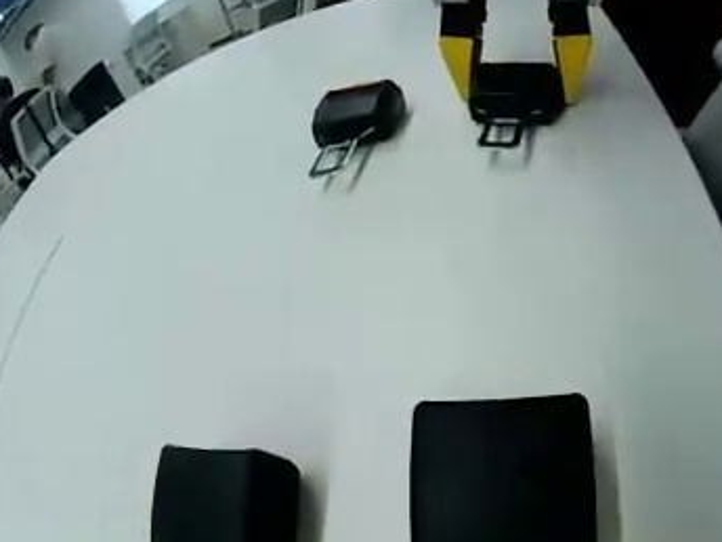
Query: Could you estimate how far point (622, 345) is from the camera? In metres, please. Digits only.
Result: 0.136
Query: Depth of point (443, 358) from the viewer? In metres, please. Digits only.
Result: 0.159
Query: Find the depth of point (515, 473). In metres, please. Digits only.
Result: 0.096
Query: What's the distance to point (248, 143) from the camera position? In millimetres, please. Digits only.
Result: 330
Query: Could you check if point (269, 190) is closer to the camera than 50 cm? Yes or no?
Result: Yes
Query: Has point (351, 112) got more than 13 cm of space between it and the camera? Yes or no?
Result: Yes
